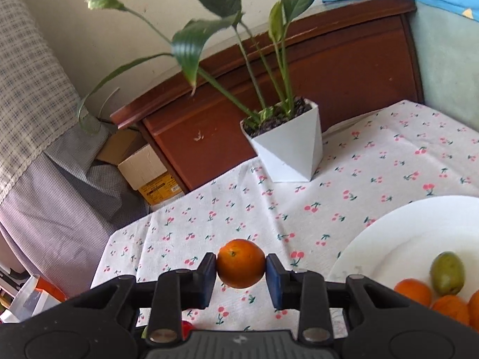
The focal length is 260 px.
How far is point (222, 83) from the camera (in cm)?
32.1
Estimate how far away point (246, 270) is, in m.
0.127
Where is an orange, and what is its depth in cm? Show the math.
Pixel: (241, 262)
Opposite edges: (240, 239), (240, 288)
Size in pixels = 288 - 239 = 49 px
Real size ≈ 2.6 cm
Depth = focal length · real size / size in pixels = 260 · 2.6 / 49 = 13.8 cm
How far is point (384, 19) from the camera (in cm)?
27.0
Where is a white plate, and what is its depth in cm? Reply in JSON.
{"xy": [399, 247], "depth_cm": 18.0}
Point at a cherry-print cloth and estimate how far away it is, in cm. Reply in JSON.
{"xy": [406, 153], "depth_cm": 26.2}
